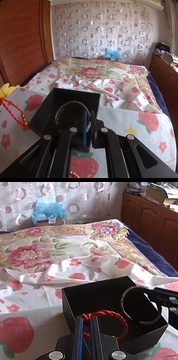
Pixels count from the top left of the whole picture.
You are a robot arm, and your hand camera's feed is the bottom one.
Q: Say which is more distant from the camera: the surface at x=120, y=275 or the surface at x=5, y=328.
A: The surface at x=120, y=275
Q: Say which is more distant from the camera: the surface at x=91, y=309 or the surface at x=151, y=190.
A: The surface at x=151, y=190
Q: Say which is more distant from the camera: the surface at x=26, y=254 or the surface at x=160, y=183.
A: The surface at x=160, y=183
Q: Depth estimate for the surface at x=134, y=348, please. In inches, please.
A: 8.9 inches
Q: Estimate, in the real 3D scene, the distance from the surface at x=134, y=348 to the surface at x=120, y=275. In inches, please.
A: 23.4 inches
